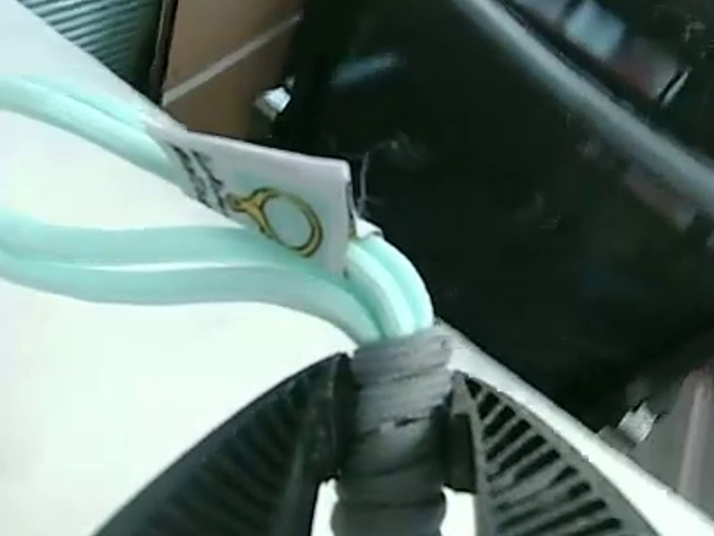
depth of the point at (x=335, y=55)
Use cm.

Somewhere near 69.0 cm.

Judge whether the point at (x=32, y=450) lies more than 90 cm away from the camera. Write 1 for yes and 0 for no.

0

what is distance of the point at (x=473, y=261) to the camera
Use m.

The depth is 0.749 m.

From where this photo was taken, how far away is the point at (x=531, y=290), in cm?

It's roughly 73.3 cm from the lens.

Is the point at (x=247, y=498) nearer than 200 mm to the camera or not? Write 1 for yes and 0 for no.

1

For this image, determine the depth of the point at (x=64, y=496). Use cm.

Approximately 39.2 cm.

